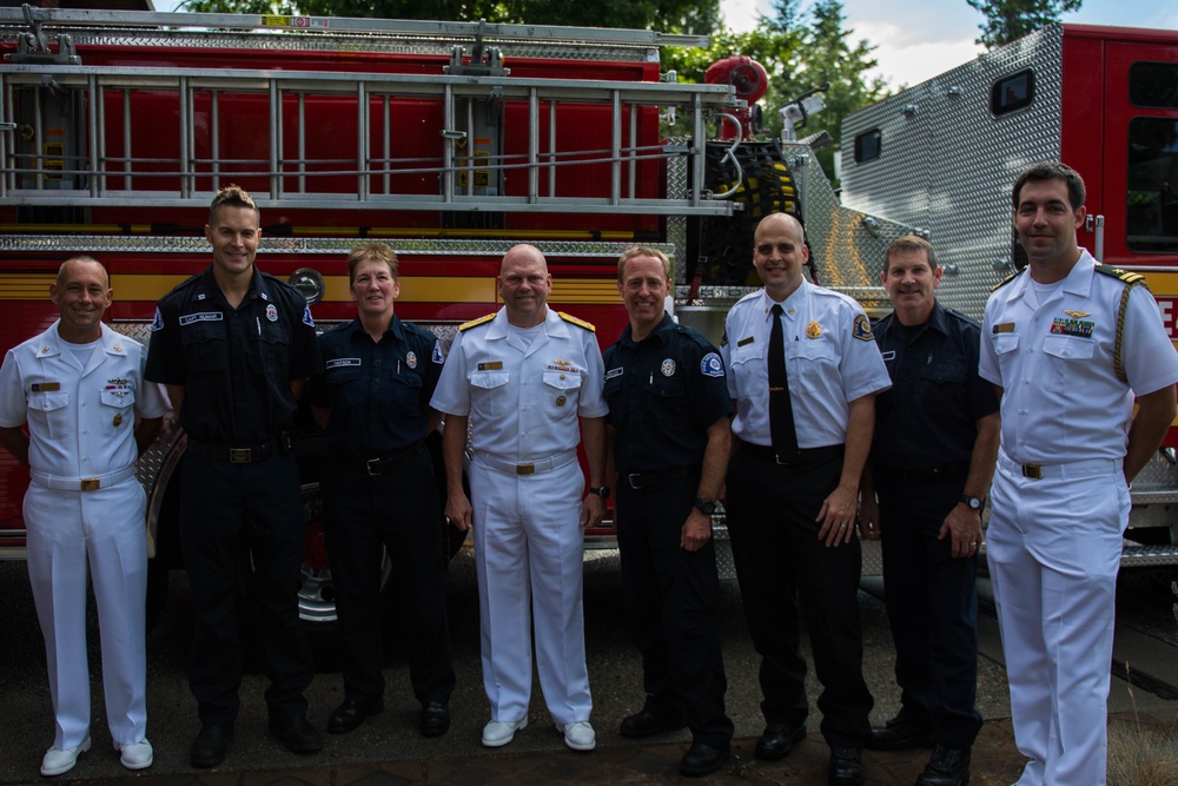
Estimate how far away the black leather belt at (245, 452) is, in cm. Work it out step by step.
Opposite edges: (187, 451), (292, 446)
Physical size ≈ 36.1 cm
Size in pixels = √((292 − 187)² + (451 − 446)²) = 105 px
Focal length ≈ 1050 px
Distance = focal length × physical size / size in pixels = 1050 × 36.1 / 105 = 361.0 cm
